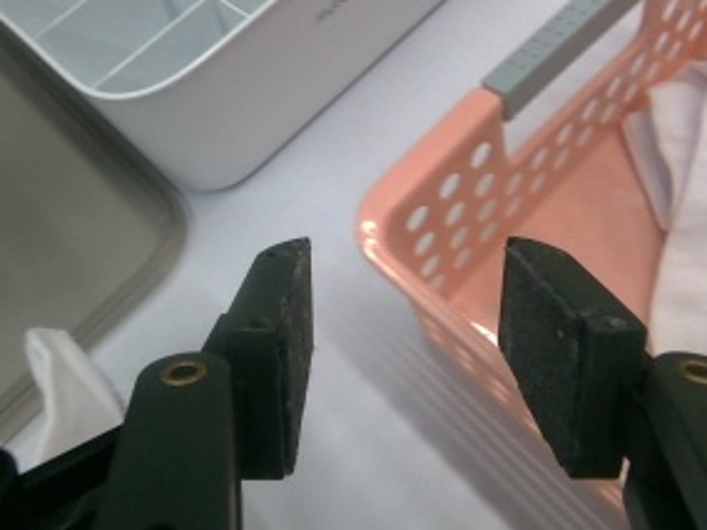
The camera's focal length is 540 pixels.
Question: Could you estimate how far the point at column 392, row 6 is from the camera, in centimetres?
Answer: About 26.8 centimetres.

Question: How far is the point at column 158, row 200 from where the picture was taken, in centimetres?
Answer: About 28.1 centimetres.

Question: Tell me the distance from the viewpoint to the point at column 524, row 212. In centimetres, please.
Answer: About 22.6 centimetres.

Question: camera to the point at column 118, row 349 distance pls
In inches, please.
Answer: About 9.8 inches.

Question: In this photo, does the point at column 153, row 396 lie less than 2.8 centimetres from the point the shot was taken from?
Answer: Nope.

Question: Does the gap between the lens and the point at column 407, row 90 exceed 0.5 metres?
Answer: Nope.

